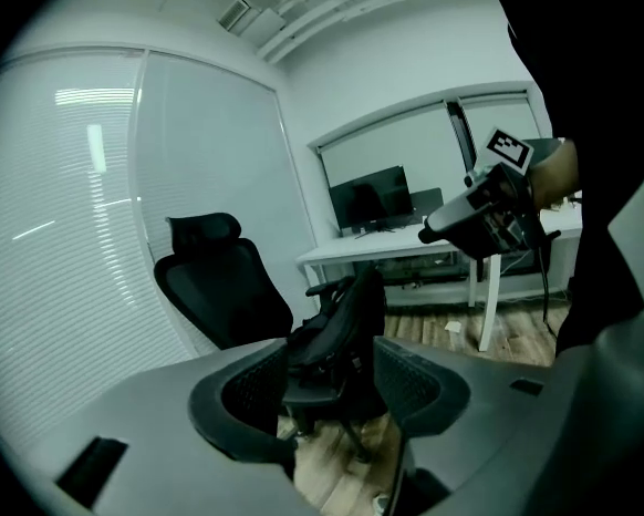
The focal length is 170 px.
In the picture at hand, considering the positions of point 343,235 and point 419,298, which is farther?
point 343,235

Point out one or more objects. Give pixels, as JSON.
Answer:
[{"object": "black bag", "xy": [350, 313]}]

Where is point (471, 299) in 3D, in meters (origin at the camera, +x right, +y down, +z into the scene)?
(1.360, 0.383, 1.182)

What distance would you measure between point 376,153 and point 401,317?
164.7cm

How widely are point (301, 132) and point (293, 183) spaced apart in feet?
2.349

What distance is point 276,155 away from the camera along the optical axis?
1299 millimetres

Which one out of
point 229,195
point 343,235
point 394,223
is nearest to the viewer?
point 229,195

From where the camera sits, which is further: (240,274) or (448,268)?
(448,268)

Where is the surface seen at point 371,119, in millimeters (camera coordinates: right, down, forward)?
(460, -1355, 1313)

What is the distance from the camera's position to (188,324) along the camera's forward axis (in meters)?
0.685

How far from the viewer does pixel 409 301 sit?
5.347 ft

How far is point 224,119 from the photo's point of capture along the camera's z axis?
2.959 feet

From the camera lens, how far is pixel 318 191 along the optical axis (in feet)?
5.607

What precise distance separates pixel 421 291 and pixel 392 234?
0.934 metres

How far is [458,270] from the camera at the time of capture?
167.9cm

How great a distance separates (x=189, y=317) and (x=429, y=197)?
1629 mm

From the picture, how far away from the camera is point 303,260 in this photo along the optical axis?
4.219 ft

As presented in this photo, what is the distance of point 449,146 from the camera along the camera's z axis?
1100 mm
